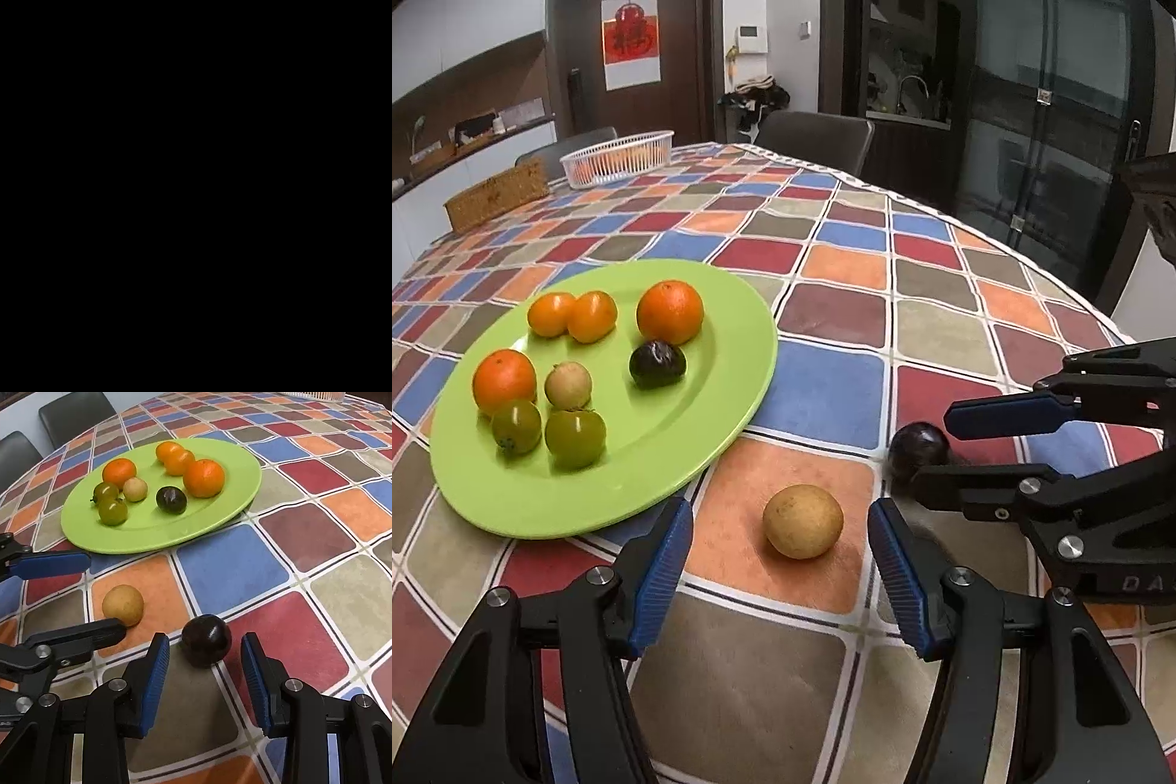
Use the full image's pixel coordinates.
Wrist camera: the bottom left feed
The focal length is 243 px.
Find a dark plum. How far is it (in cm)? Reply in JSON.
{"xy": [206, 640], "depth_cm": 12.3}
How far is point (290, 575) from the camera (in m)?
0.165
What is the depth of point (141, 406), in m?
0.630
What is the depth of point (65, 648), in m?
0.096
